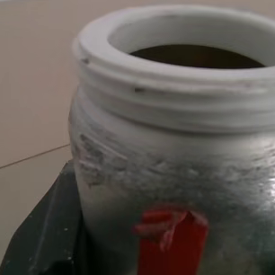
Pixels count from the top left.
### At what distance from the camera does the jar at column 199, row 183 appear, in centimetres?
5

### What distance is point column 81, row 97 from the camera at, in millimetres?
59

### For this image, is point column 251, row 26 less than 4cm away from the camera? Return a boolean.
false

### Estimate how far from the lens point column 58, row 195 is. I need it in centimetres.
7

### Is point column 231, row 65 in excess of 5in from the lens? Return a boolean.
false

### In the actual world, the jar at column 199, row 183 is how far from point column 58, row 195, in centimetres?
3

